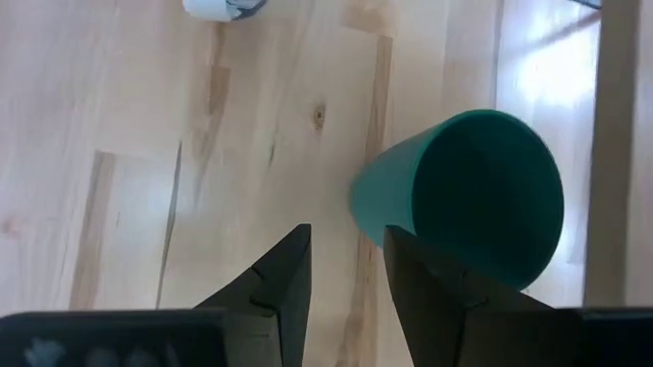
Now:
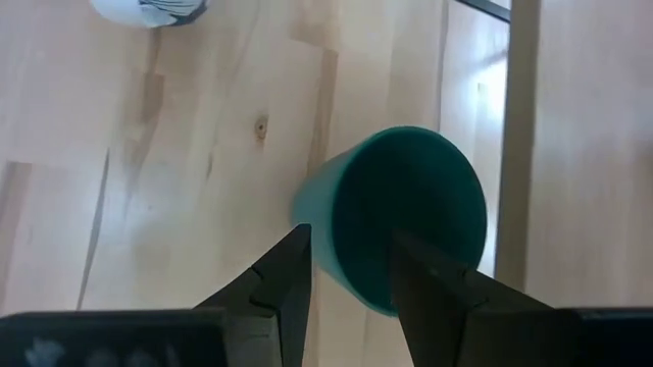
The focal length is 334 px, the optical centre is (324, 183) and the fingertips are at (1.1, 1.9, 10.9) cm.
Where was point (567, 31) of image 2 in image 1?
out of view
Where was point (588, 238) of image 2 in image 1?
out of view
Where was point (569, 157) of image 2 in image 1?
out of view
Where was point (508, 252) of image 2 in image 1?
[601, 249]
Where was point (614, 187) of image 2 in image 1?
out of view
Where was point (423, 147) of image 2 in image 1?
[500, 130]
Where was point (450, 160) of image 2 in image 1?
[527, 144]
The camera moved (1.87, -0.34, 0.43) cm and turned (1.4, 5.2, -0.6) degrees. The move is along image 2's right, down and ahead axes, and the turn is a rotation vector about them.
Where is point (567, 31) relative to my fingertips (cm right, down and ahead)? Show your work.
In image 1: out of view, so can't triangulate
Depth: about 11.3 cm
Right of the camera = (x - centre x) * depth / focal length = (567 - 324) * 11.3 / 334 = 8.2 cm
Down from the camera = (y - centre y) * depth / focal length = (31 - 183) * 11.3 / 334 = -5.1 cm
Offset = (right, down, depth) - fingertips = (8.2, -5.1, 11.3) - (1.1, 1.9, 10.9) = (7.1, -7.0, 0.4) cm
Between the fingers? no
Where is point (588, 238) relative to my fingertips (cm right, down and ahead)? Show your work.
In image 1: out of view, so can't triangulate
Depth: about 11.0 cm
Right of the camera = (x - centre x) * depth / focal length = (588 - 324) * 11.0 / 334 = 8.7 cm
Down from the camera = (y - centre y) * depth / focal length = (238 - 183) * 11.0 / 334 = 1.8 cm
Offset = (right, down, depth) - fingertips = (8.7, 1.8, 11.0) - (1.1, 1.9, 10.9) = (7.6, -0.1, 0.1) cm
Between the fingers? no
